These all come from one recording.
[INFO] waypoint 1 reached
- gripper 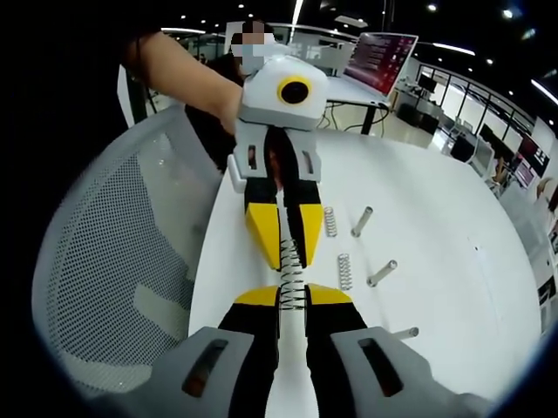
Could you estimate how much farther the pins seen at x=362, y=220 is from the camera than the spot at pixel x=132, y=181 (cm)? Around 8.2 cm.
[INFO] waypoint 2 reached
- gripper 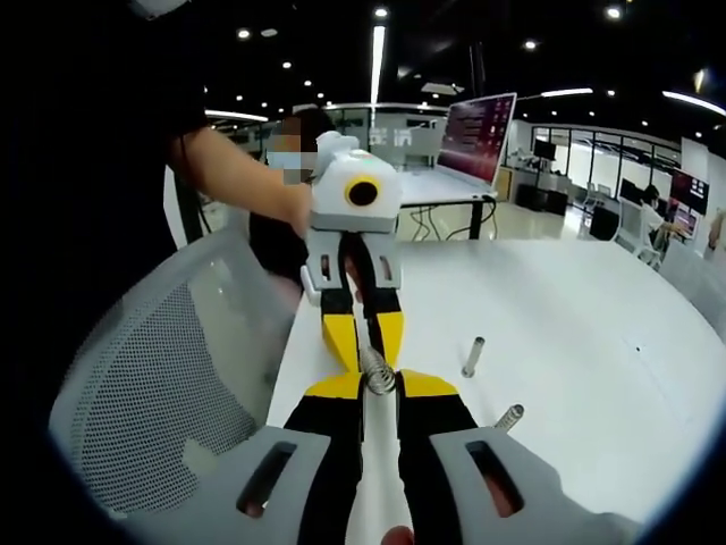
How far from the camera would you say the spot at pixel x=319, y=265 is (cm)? Around 19.7 cm.
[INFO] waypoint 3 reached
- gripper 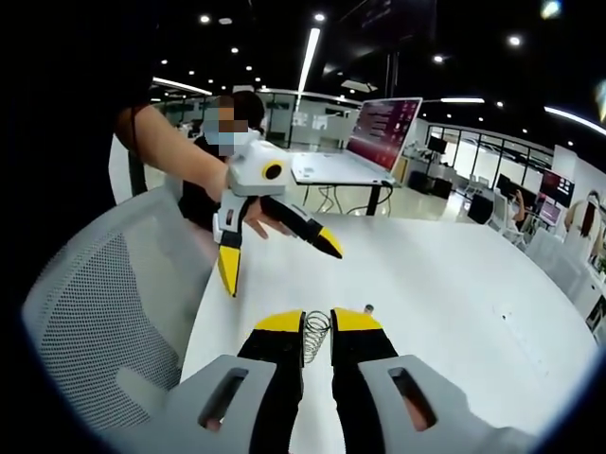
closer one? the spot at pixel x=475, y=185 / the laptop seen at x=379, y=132 The laptop seen at x=379, y=132.
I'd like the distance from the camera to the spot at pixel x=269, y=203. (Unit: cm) Around 27.9 cm.
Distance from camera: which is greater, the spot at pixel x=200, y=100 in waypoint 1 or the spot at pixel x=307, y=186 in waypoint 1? The spot at pixel x=200, y=100 in waypoint 1.
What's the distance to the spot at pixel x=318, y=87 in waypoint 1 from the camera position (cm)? Around 12.5 cm.
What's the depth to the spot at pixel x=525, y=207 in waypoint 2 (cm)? Around 416.0 cm.
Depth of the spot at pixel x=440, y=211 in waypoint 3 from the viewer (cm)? Around 348.5 cm.
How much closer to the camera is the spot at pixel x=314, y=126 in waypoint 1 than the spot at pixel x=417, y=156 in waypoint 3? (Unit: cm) 442.3 cm.
